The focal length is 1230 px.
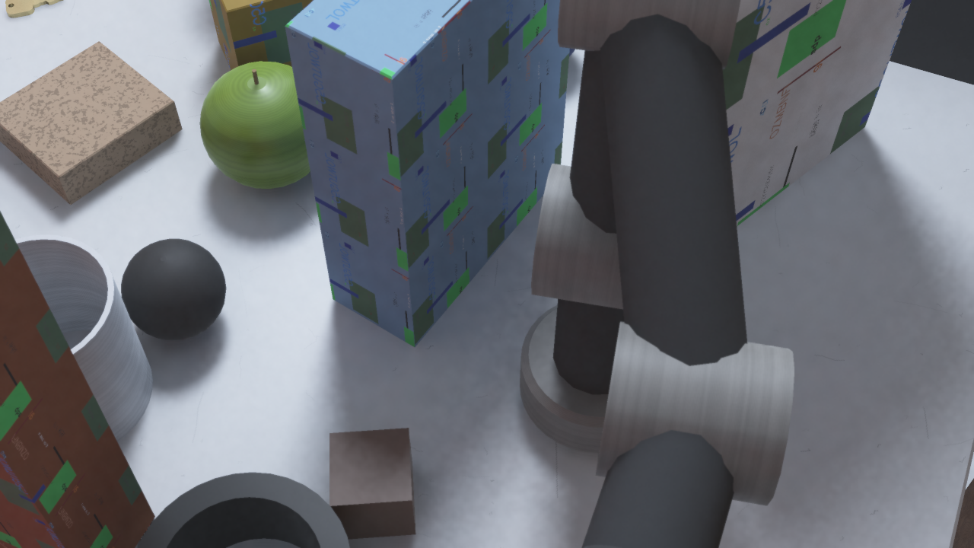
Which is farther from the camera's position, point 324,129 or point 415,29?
point 324,129

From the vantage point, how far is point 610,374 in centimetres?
62.2

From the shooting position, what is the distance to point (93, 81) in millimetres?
781

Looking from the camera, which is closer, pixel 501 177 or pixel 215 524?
pixel 215 524

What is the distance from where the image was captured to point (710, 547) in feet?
1.47

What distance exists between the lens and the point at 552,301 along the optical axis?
71.5 cm

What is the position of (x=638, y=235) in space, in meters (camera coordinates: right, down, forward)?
(0.059, -0.015, 0.475)

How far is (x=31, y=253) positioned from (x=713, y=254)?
363 mm

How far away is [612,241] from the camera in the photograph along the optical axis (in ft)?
1.77

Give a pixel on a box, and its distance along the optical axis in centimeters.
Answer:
[424, 141], 58.0 centimeters

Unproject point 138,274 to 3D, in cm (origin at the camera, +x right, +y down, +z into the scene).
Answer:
(-18.7, 0.0, 66.1)

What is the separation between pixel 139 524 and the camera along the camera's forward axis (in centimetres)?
62.0

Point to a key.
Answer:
[25,7]

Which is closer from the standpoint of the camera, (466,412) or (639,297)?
(639,297)

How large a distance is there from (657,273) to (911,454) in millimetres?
265

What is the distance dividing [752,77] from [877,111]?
21.7 cm

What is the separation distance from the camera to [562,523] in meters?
0.63

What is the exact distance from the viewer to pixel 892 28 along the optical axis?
0.72m

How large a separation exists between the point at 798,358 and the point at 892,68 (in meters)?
0.25
